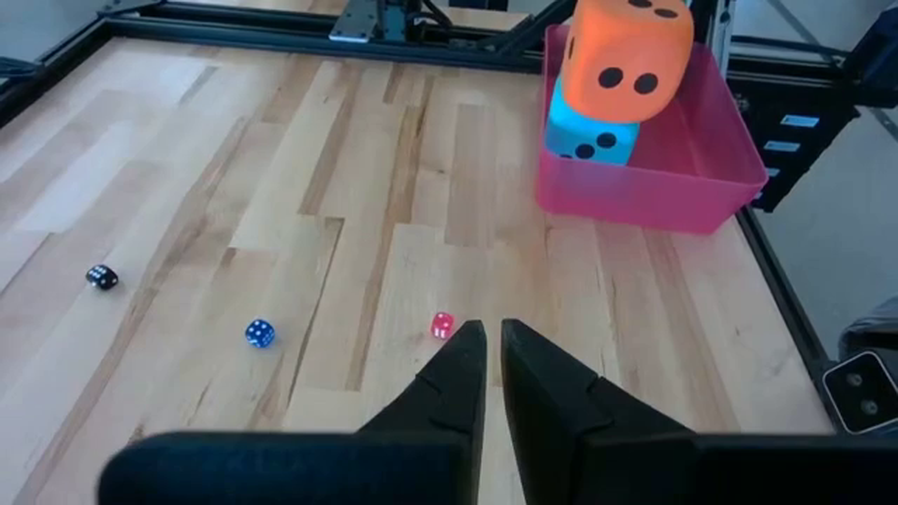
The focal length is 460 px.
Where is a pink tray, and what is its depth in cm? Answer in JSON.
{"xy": [712, 156], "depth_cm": 45.3}
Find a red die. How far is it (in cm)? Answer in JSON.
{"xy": [441, 327], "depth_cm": 32.8}
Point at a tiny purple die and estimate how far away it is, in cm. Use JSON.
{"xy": [260, 330], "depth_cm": 31.0}
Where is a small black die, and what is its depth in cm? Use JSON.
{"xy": [101, 275], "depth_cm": 32.9}
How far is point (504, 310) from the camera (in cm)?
34.7
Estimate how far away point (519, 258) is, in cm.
38.1
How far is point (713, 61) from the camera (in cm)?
48.5
